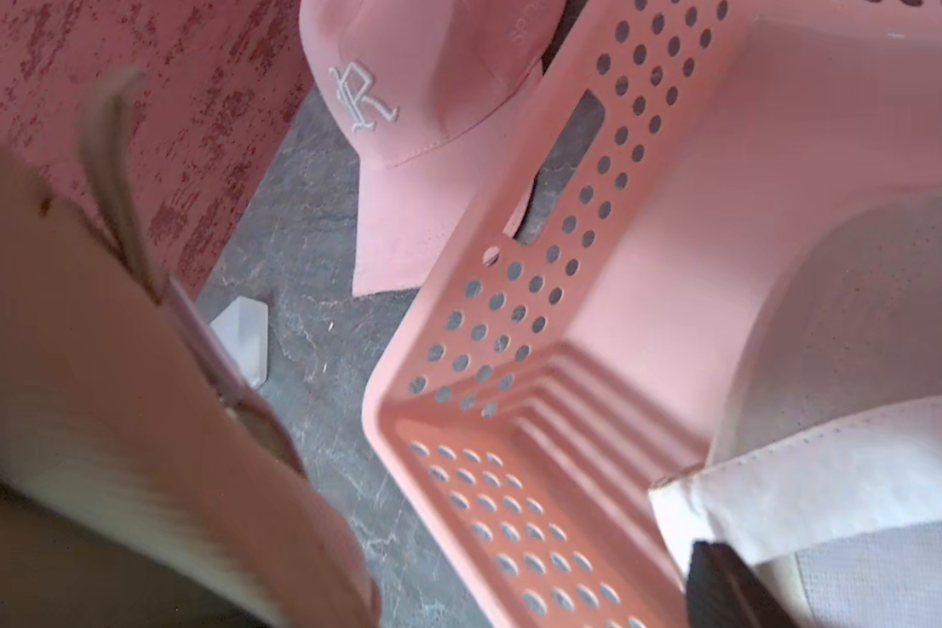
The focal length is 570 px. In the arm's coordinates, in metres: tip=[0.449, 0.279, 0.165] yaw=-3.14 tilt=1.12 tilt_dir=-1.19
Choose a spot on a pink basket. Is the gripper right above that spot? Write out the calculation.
Pink basket: pixel (872, 20)
Spot straight below the gripper: (779, 598)
Gap right in the image: about 0.082 m
Gap up in the image: about 0.193 m
Image right, in the arm's axes = (cos(yaw), sin(yaw)) = (cos(-3.14), sin(-3.14)) = (-1.000, -0.002)
Image up, in the arm's axes = (-sin(yaw), cos(yaw)) = (0.002, -1.000)
Move = gap right * image right + gap up * image up = 0.082 * (-1.000, -0.002) + 0.193 * (0.002, -1.000) = (-0.082, -0.193) m
New position = tip + move = (0.449, 0.279) + (-0.082, -0.193) = (0.367, 0.086) m
Distance to move = sqrt((-0.082)^2 + (-0.193)^2) = 0.210 m
Lined up (within 0.02 m)? 0.210 >= 0.02, so no
